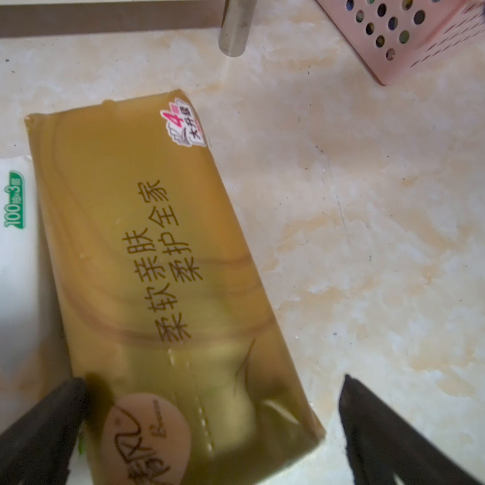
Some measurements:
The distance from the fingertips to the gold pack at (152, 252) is 5.1 centimeters.
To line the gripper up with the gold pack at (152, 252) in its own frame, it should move 2.1 centimeters left and 3.9 centimeters up.
